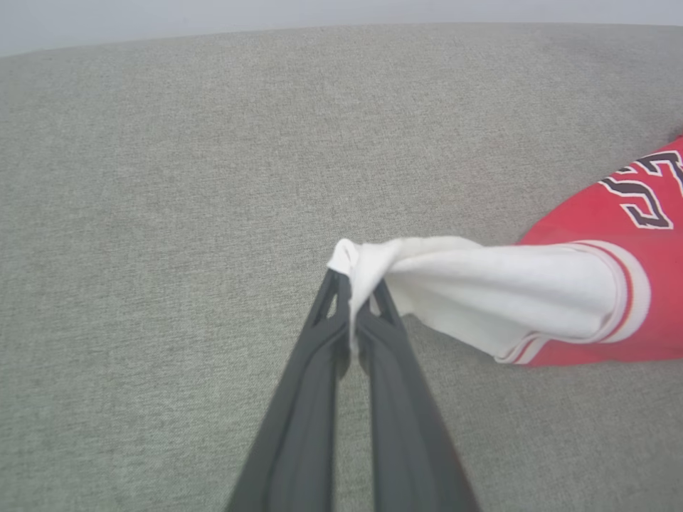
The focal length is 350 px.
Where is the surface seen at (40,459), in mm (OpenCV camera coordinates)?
(-139, 94, 166)

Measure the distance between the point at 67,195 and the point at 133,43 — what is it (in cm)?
20.6

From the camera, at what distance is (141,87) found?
0.294 metres

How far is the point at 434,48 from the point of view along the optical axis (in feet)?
1.079

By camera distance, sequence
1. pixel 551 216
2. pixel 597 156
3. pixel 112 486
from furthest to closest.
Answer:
pixel 597 156 → pixel 551 216 → pixel 112 486

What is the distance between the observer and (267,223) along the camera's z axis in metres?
0.219

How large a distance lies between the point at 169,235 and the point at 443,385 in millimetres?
180

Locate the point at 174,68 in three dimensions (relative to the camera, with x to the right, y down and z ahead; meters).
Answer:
(-0.147, -0.166, 0.309)

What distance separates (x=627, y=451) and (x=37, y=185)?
0.388 meters

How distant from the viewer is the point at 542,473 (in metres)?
0.164

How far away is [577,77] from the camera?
0.994 feet

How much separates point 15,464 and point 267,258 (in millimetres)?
150

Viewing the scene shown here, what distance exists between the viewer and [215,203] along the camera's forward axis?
227 mm

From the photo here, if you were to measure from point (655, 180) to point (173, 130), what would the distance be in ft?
1.096

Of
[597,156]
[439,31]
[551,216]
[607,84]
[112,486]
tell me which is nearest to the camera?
[112,486]

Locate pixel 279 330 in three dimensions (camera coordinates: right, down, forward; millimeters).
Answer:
(-33, 39, 189)

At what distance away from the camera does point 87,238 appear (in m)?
0.217

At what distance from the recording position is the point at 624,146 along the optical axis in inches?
10.01

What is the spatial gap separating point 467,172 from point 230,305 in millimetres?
177

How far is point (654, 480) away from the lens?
161mm

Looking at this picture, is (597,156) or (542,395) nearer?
(542,395)

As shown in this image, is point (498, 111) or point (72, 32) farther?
point (72, 32)

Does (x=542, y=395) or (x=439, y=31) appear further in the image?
(x=439, y=31)
